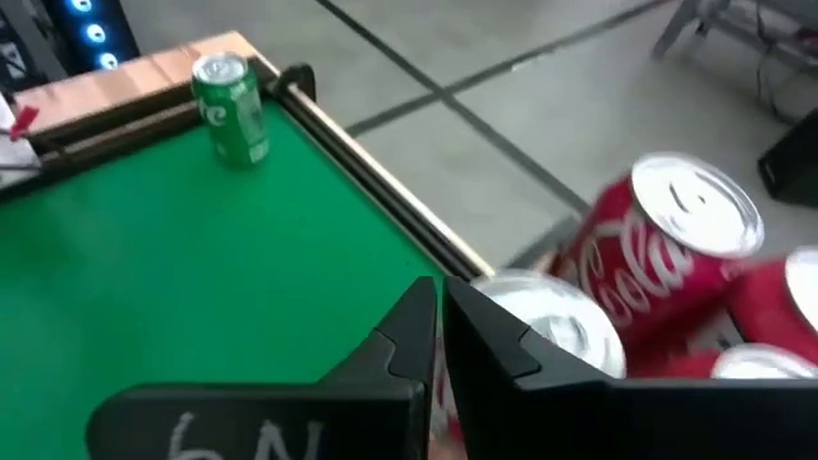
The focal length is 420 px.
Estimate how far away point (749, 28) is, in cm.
215.2
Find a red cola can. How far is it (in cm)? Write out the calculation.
Position in the image: (657, 251)
Endpoints: (604, 190), (713, 298)
Apparent size = √((713 - 604)² + (298 - 190)²) = 153 px
Actual size ≈ 6.3 cm
Distance = focal length × actual size / apparent size = 420 × 6.3 / 153 = 17.3 cm
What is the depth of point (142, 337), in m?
0.378
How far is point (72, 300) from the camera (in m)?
0.391
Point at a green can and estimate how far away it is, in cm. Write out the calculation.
Position in the image: (225, 82)
Endpoints: (218, 54), (241, 166)
Apparent size = √((241 - 218)² + (166 - 54)²) = 114 px
Actual size ≈ 12.4 cm
Distance = focal length × actual size / apparent size = 420 × 12.4 / 114 = 45.7 cm
